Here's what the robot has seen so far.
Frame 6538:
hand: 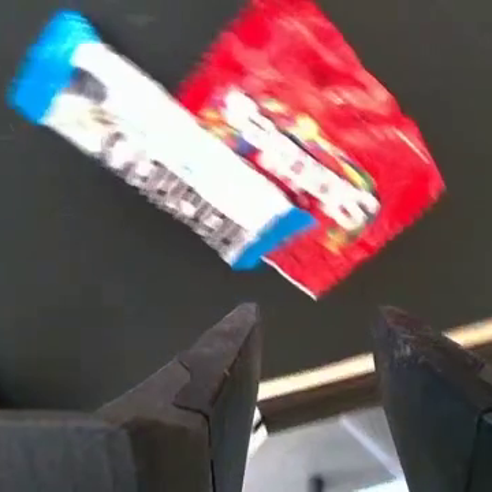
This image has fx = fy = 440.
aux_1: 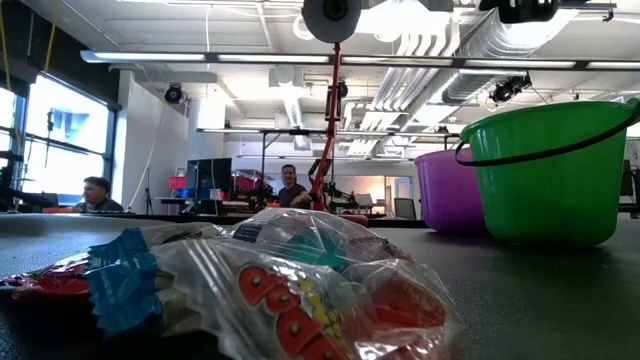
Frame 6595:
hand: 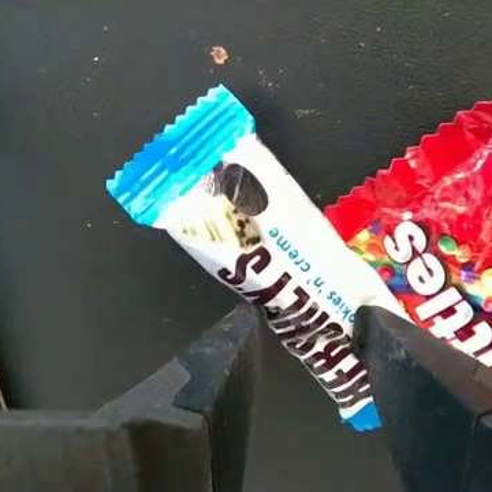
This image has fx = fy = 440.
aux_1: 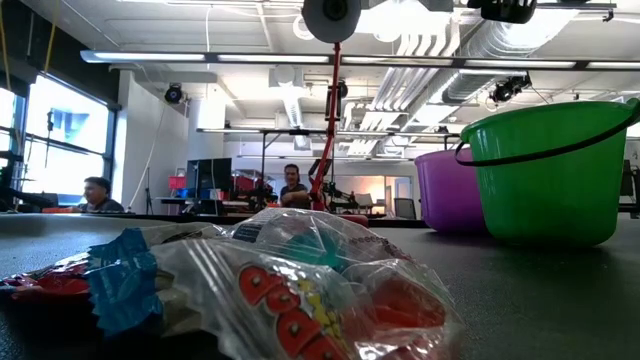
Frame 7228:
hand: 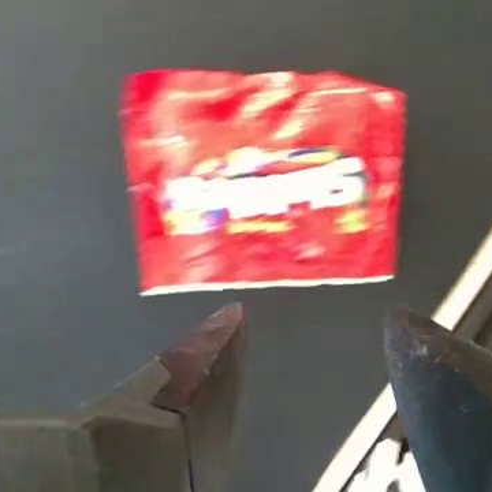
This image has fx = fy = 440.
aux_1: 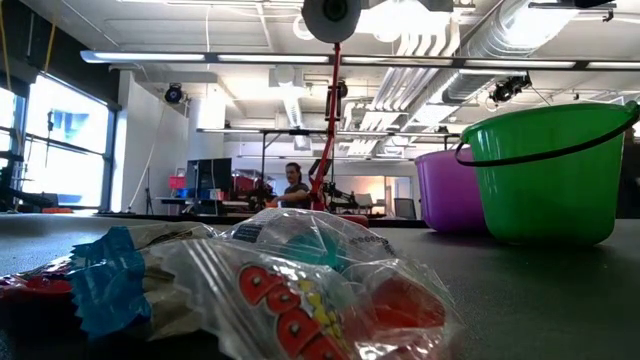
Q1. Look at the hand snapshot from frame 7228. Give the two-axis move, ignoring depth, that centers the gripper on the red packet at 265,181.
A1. 1.5 cm left / 2.8 cm up

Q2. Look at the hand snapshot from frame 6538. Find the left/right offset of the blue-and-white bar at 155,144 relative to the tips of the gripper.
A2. 4.9 cm left

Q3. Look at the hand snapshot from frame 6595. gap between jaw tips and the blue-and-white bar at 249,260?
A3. 2.7 cm

